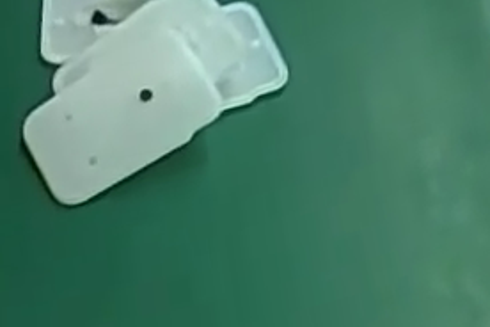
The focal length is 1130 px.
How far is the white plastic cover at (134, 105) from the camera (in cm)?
41.8
